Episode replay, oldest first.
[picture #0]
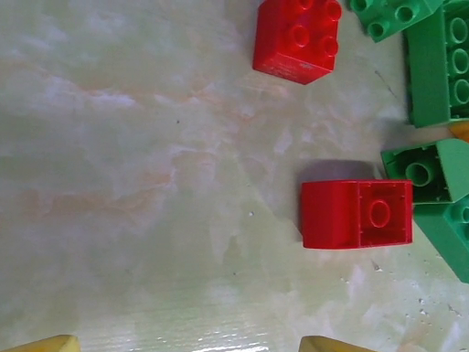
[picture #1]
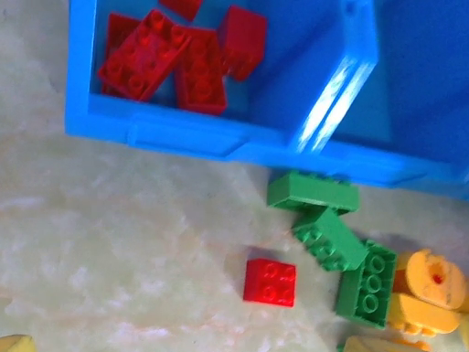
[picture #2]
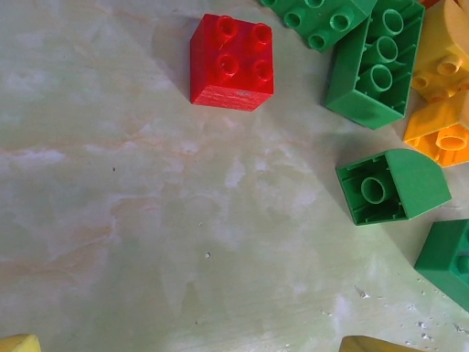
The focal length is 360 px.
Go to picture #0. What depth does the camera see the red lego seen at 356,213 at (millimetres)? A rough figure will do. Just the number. 162
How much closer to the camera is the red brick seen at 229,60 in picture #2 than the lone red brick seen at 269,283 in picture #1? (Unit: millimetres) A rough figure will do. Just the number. 109
